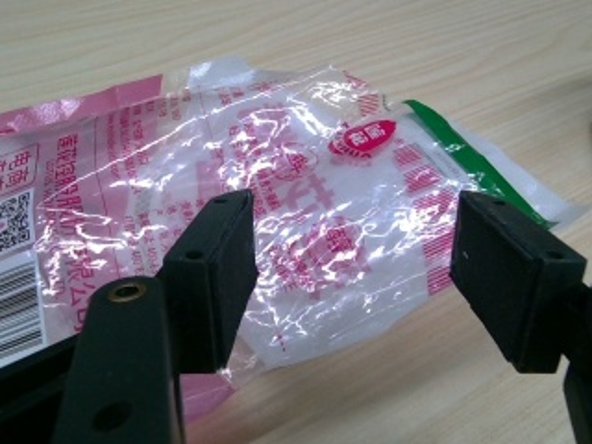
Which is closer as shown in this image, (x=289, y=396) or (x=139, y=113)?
(x=289, y=396)

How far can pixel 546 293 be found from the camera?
0.232 ft

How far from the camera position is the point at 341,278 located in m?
0.133

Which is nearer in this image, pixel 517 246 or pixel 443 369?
pixel 517 246

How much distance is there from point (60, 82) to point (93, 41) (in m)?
0.042

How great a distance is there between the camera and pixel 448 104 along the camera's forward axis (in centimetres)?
22.9

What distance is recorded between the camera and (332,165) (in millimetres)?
160

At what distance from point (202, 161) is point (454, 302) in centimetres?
11.5

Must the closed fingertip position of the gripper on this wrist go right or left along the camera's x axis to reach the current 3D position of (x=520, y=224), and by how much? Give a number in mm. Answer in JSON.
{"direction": "right", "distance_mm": 28}

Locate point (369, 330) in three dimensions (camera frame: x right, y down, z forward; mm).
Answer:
(22, 32, 119)

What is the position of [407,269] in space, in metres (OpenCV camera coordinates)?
(0.037, 0.015, 0.128)

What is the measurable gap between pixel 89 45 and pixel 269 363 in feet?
0.779

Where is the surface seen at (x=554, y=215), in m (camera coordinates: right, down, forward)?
(0.085, -0.002, 0.125)

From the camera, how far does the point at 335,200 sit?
15.0cm

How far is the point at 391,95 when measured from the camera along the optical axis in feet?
0.764

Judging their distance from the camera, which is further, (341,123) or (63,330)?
(341,123)

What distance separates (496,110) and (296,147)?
0.135 m

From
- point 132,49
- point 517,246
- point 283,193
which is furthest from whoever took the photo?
point 132,49

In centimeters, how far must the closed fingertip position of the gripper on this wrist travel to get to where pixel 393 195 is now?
4.1

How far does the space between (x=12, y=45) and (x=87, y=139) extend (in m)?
0.150

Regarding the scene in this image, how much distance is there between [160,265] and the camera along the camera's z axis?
0.475 ft

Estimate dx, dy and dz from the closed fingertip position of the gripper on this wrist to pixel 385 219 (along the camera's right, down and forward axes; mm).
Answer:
(13, -3, 30)

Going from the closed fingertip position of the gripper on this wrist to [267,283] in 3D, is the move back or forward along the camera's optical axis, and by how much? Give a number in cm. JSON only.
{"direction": "forward", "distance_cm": 2.8}

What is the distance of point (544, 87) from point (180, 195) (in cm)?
22.8

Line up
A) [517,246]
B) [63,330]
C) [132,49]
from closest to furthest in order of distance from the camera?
[517,246], [63,330], [132,49]

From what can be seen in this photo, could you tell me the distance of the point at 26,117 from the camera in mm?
191

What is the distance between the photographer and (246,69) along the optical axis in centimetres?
20.1
